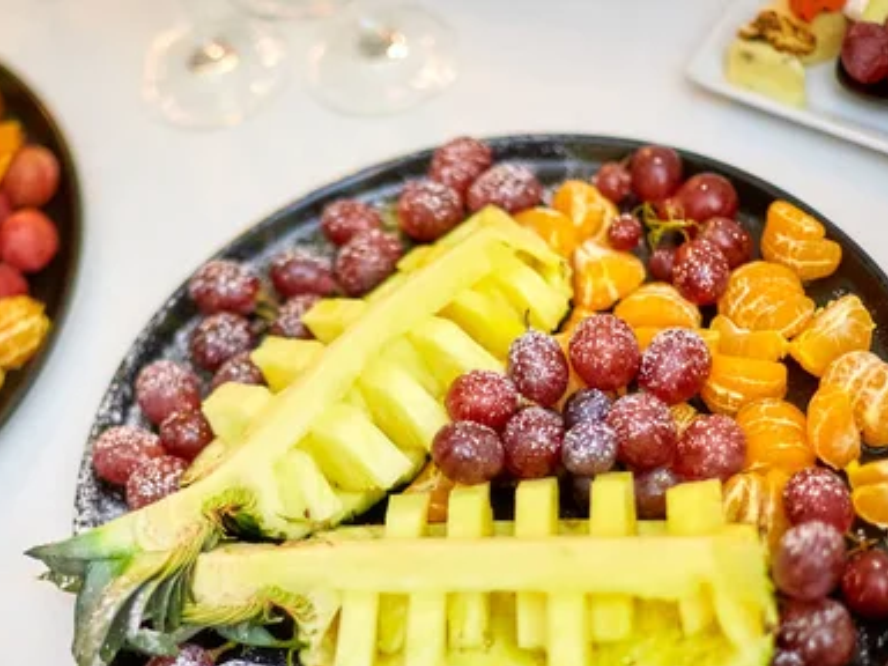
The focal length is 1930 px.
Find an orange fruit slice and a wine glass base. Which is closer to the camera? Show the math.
Orange fruit slice: at (766, 299), depth: about 75.8 cm
Wine glass base: at (213, 72), depth: about 96.5 cm
Comparison: 75.8 < 96.5
Closer: orange fruit slice
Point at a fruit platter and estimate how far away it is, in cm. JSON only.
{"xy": [516, 505], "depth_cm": 72.0}
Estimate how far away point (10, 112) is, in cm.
95.8
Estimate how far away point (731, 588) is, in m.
0.671
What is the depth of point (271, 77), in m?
0.956
